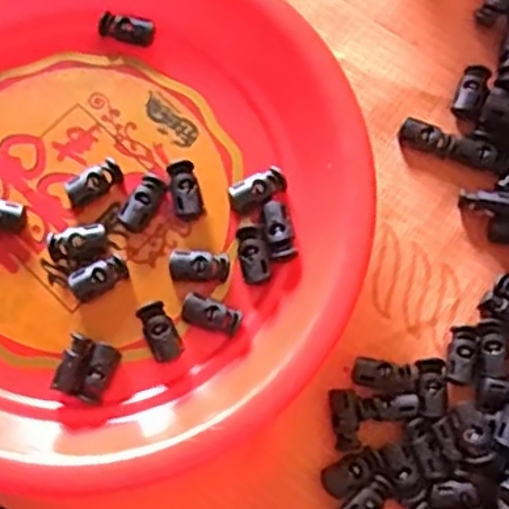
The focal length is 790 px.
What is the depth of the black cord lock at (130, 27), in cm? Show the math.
Edges: (98, 24), (155, 36)
Physical size ≈ 2.9 cm
Apparent size = √((155 − 98)² + (36 − 24)²) = 58 px
Distance from the camera = focal length × physical size / apparent size = 790 × 2.9 / 58 = 39.5 cm
